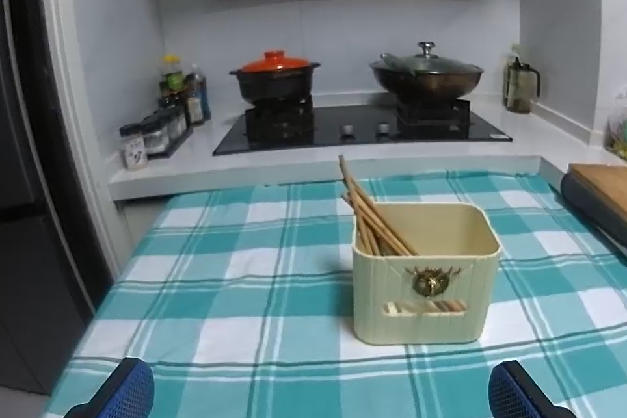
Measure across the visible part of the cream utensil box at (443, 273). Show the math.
Physical size: about 15.3 cm
Endpoints: (352, 273), (495, 273)
Size in pixels = 495 - 352 = 143 px
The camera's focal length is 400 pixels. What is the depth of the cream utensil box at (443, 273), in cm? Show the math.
Distance = focal length * physical size / size in pixels = 400 * 15.3 / 143 = 42.8 cm
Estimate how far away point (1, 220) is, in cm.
83.1
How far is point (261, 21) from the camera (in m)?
1.17
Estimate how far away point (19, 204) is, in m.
0.81
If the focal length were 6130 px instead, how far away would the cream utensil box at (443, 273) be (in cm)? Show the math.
Distance = focal length * physical size / size in pixels = 6130 * 15.3 / 143 = 655.9 cm
